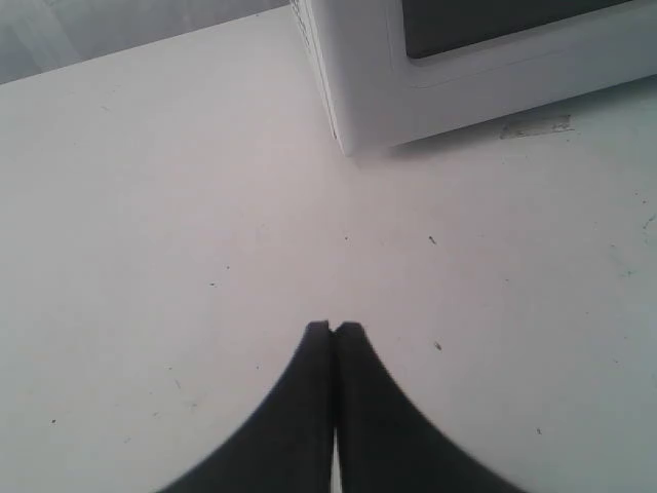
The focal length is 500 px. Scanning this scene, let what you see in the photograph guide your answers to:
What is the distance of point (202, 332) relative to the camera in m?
0.29

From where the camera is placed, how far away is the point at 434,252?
30.4 centimetres

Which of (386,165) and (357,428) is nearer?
(357,428)

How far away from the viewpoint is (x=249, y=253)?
0.33 meters

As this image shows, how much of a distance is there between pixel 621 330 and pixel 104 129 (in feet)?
1.56

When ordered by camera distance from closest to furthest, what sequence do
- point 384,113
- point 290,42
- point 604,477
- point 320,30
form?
point 604,477
point 320,30
point 384,113
point 290,42

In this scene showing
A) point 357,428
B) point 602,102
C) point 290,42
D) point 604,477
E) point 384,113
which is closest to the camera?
point 357,428

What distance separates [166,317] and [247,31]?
1.521 ft

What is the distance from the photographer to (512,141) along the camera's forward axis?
1.217 feet

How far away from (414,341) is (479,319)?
0.04 m

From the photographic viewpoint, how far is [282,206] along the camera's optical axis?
36.4 centimetres

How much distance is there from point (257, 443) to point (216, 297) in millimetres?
246

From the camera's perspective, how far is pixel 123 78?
60.7 centimetres

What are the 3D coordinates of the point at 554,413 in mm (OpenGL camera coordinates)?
(98, -82, -220)

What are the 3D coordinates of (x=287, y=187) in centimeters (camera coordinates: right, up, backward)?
(-2.9, 2.7, -38.1)

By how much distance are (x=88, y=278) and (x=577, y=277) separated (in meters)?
0.30

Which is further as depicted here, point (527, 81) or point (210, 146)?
point (210, 146)

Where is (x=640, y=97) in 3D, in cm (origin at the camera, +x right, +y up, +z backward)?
(23.4, 9.4, -38.1)

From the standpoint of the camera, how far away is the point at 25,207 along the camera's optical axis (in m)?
0.43

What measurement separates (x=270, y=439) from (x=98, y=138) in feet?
1.62

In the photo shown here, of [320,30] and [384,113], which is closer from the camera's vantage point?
[320,30]

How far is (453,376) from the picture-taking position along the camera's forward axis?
0.24 metres

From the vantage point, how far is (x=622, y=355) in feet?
0.77
